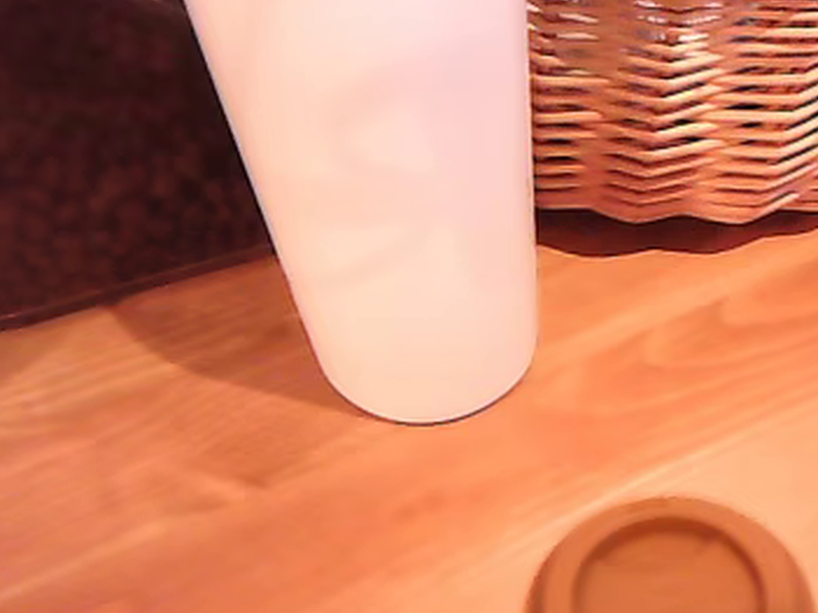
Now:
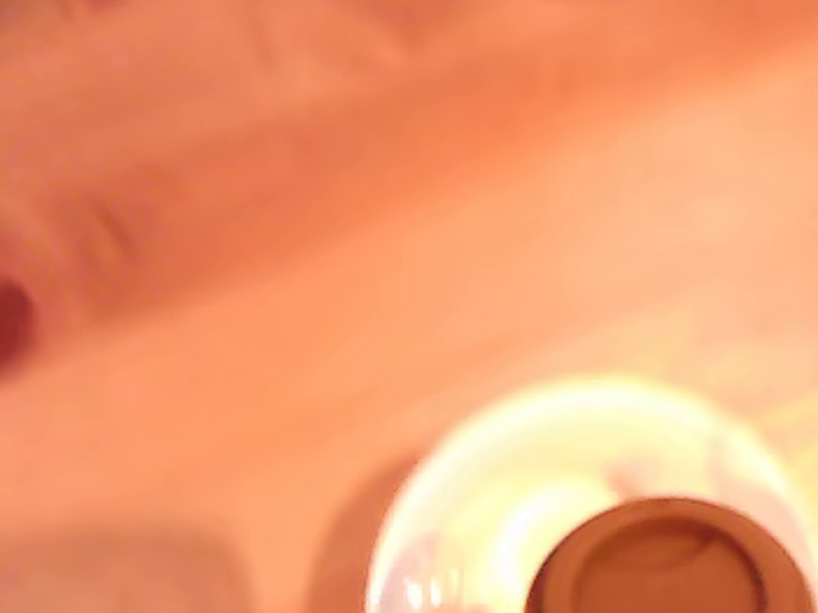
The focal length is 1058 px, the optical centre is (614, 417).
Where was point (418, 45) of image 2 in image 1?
[263, 483]
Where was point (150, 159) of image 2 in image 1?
out of view
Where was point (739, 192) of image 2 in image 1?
hidden
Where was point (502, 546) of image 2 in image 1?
out of view
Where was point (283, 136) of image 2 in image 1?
[119, 580]
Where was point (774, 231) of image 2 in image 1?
out of view
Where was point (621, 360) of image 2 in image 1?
out of view
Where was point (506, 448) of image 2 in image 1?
out of view
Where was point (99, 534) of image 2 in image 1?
out of view
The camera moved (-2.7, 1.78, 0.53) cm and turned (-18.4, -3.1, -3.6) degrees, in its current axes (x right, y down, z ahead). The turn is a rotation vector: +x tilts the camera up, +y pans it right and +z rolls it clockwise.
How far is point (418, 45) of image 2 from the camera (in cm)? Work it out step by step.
Match in image 1: (263, 483)
Lens distortion: small
With the camera's turn undone = (263, 483) rotated by (18.4, 3.1, 3.6) degrees = (322, 118)
Parallax in x = 322 - 418 = -96 px
Pixels from centre = 322 - 614 = -292 px
Depth = (focal length * move right - pixels from centre * move ahead) / parallax = (1058 * (-2.7) - (-292) * 0.53) / (-96) = (-2856.6 - (-154.76)) / (-96) = -2701.84 / (-96) = 28.1 cm
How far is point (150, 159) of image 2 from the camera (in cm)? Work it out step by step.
Match in image 1: out of view, so can't triangulate
Depth by eye: about 27.5 cm
